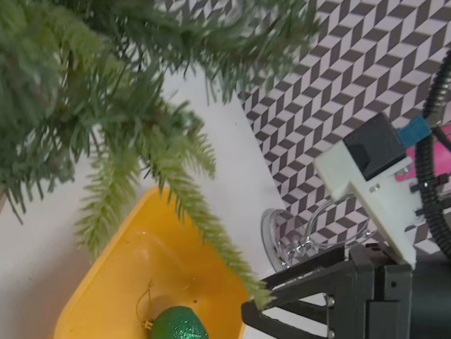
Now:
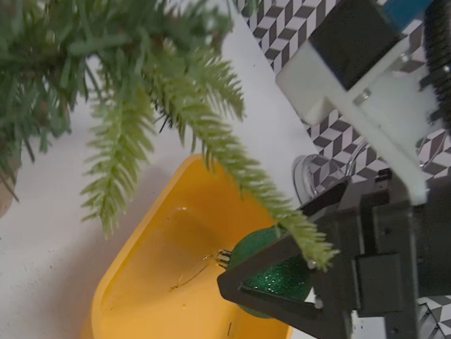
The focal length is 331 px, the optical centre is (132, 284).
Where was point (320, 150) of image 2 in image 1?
[287, 206]
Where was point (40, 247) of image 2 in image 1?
[21, 259]
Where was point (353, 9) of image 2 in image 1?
moved
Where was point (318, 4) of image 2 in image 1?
[291, 80]
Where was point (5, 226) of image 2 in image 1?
out of view
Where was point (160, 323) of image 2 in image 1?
out of view
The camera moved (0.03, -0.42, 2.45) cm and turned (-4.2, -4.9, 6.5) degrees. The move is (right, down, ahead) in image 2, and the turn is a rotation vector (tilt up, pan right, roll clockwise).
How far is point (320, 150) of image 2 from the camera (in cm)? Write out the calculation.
In image 1: (287, 206)
Lens distortion: small, but non-square pixels can throw off triangulation
Depth: about 63.3 cm
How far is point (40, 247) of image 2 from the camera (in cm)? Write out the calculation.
In image 1: (21, 259)
Lens distortion: small
With the camera's turn undone = (21, 259) rotated by (4.2, 4.9, -6.5) degrees = (48, 246)
Shift in x = 48 - 40 = 8 px, too small to triangulate
Depth: about 28.9 cm
